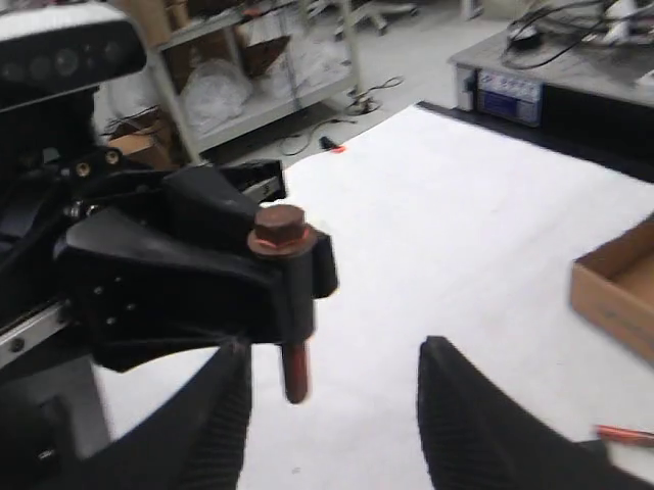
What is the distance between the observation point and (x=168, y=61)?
231.0 cm

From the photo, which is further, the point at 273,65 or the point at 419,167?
the point at 273,65

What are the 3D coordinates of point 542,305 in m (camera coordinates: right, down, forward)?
(0.195, 0.077, 0.468)

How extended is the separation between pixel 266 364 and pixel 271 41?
2307 millimetres

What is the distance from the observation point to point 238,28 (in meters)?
2.51

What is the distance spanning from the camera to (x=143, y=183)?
19.8 cm

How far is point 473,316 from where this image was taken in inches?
18.70

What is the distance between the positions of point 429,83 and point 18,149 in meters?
2.62

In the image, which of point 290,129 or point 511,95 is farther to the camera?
point 290,129

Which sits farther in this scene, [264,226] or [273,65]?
[273,65]

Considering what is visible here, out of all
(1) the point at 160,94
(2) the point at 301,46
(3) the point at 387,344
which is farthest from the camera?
(2) the point at 301,46

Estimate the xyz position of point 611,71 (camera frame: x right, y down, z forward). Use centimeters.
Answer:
(36.9, -20.0, 66.8)

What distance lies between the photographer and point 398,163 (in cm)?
72.0

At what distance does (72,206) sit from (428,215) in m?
0.48

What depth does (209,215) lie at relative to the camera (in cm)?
17.0

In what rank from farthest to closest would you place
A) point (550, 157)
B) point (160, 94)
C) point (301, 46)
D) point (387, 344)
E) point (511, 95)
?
point (301, 46) > point (160, 94) > point (511, 95) > point (550, 157) > point (387, 344)

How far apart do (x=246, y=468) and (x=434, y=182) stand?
0.60 meters

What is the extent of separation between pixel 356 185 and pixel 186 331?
556 millimetres

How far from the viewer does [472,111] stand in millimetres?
828

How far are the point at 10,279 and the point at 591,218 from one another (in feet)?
1.78

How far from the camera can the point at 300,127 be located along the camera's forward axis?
2559 mm

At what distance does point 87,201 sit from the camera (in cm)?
17.6

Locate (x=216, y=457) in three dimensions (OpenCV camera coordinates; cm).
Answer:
(-1.6, 3.2, 6.8)
